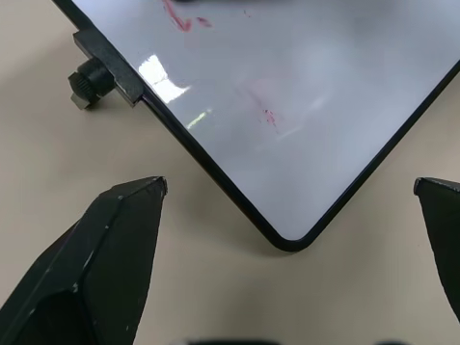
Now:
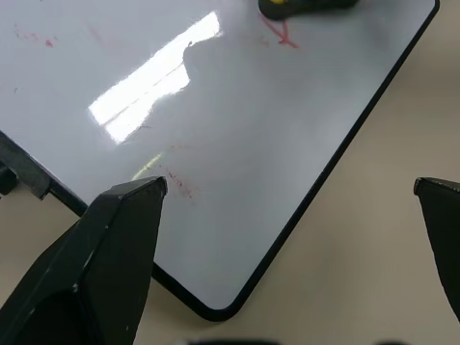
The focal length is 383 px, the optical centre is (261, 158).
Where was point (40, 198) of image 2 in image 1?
[132, 105]
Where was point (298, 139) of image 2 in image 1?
[387, 82]
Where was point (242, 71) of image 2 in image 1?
[337, 3]
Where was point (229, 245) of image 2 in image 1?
[307, 178]
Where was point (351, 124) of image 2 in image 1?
[443, 74]
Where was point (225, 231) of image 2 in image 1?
[304, 164]
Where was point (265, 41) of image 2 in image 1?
out of view
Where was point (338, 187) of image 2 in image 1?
[422, 139]
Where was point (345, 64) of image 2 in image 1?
[445, 8]
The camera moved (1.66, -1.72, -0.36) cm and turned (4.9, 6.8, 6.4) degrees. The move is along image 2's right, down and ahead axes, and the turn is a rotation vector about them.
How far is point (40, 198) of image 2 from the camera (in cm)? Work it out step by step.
Match in image 1: (132, 105)
Lens distortion: small
With the camera's turn undone = (132, 105) rotated by (-4.9, -6.8, -6.4) degrees = (77, 154)
Parallax in y = 154 - 198 = -44 px
Pixels from centre = 154 - 158 = -4 px
Depth = (focal length * move down - pixels from centre * move ahead) / parallax = (383 * (-1.72) - (-4) * (-0.36)) / (-44) = (-658.76 - 1.44) / (-44) = -660.2 / (-44) = 15.0 cm
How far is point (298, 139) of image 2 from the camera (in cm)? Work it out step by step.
Match in image 1: (387, 82)
Lens distortion: small
With the camera's turn undone = (387, 82) rotated by (-4.9, -6.8, -6.4) degrees = (330, 107)
Parallax in x = 330 - 298 = 32 px
Pixels from centre = 330 - 261 = 69 px
Depth = (focal length * move right - pixels from centre * move ahead) / parallax = (383 * 1.66 - 69 * (-0.36)) / 32 = (635.78 - (-24.84)) / 32 = 660.62 / 32 = 20.6 cm
